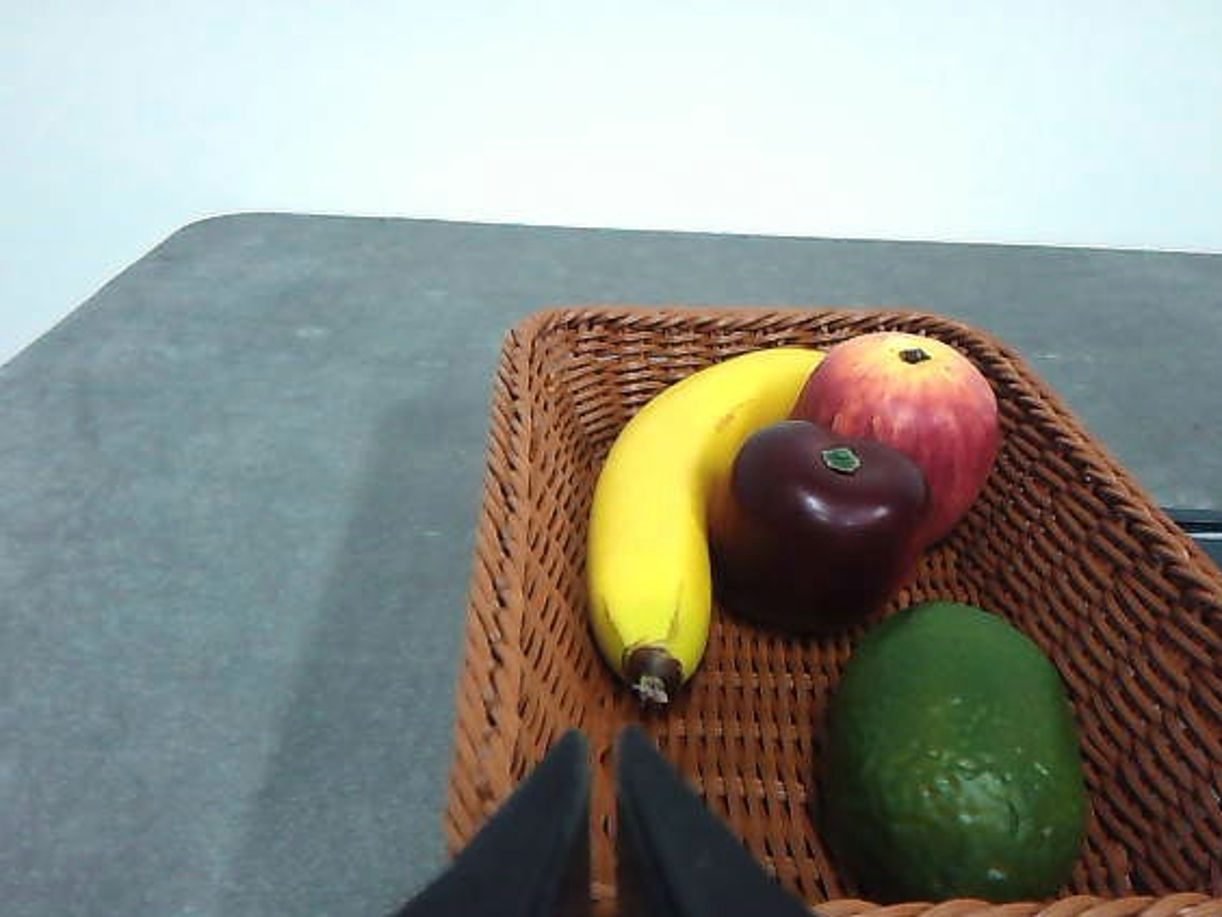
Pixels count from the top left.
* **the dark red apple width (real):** 5.7cm.
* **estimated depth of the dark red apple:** 27.2cm.
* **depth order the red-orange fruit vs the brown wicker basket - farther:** The red-orange fruit.
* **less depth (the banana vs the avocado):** The avocado.
